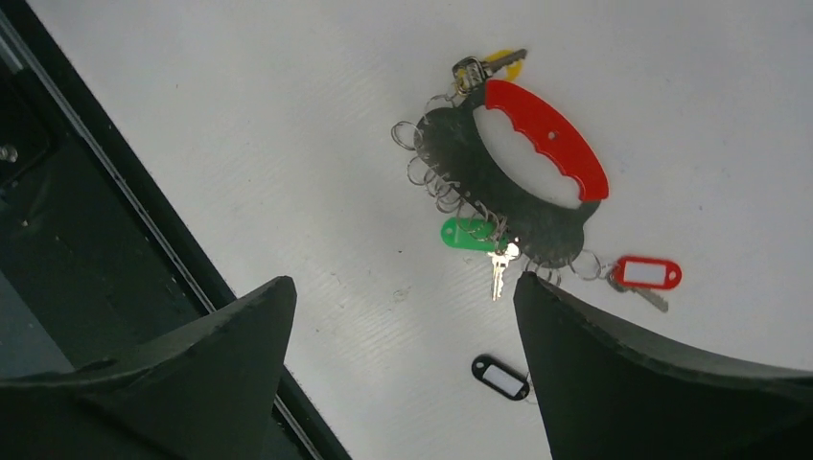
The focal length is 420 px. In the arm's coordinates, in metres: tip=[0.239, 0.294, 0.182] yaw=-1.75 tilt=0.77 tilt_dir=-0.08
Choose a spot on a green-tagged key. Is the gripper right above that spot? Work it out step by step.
Green-tagged key: at (461, 240)
Going straight down, the gripper lands at: (427, 231)
Offset right in the image ≈ 0.025 m
Offset up in the image ≈ -0.006 m
Image right, in the arm's axes = (cos(yaw), sin(yaw)) = (cos(-1.75), sin(-1.75)) = (-0.178, -0.984)
Image up, in the arm's axes = (-sin(yaw), cos(yaw)) = (0.984, -0.178)
Move = offset right × image right + offset up × image up = 0.025 × (-0.178, -0.984) + (-0.006) × (0.984, -0.178) = (-0.010, -0.024) m
New position = tip + move = (0.239, 0.294) + (-0.010, -0.024) = (0.229, 0.270) m
Length of the move = √((-0.010)² + (-0.024)²) = 0.026 m
Lined up (within 0.02 m)? 0.026 ≥ 0.02, so no
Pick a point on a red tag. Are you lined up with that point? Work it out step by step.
Red tag: at (641, 272)
Going straight down, the gripper lands at: (427, 231)
Offset right in the image ≈ 0.158 m
Offset up in the image ≈ -0.029 m
Image right, in the arm's axes = (cos(yaw), sin(yaw)) = (cos(-1.75), sin(-1.75)) = (-0.178, -0.984)
Image up, in the arm's axes = (-sin(yaw), cos(yaw)) = (0.984, -0.178)
Move = offset right × image right + offset up × image up = 0.158 × (-0.178, -0.984) + (-0.029) × (0.984, -0.178) = (-0.057, -0.150) m
New position = tip + move = (0.239, 0.294) + (-0.057, -0.150) = (0.182, 0.144) m
Length of the move = √((-0.057)² + (-0.150)²) = 0.160 m
Lined up (within 0.02 m)? 0.160 ≥ 0.02, so no
